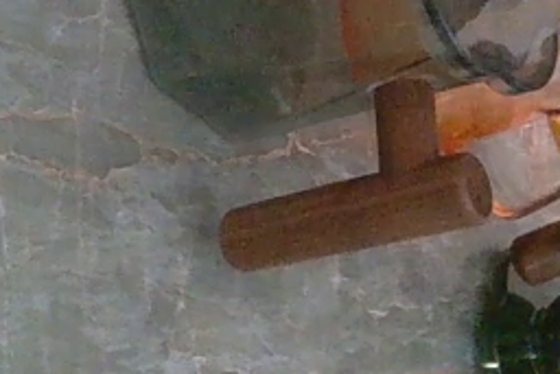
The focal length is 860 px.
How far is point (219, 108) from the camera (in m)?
0.258
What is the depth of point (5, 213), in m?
0.213
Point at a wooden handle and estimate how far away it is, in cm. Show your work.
Pixel: (436, 197)
Edges: (348, 182), (363, 248)
Apparent size = √((363 − 348)² + (248 − 182)²) = 68 px
Actual size ≈ 1.7 cm
Depth = focal length × actual size / apparent size = 860 × 1.7 / 68 = 21.5 cm
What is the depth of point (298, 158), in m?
0.307
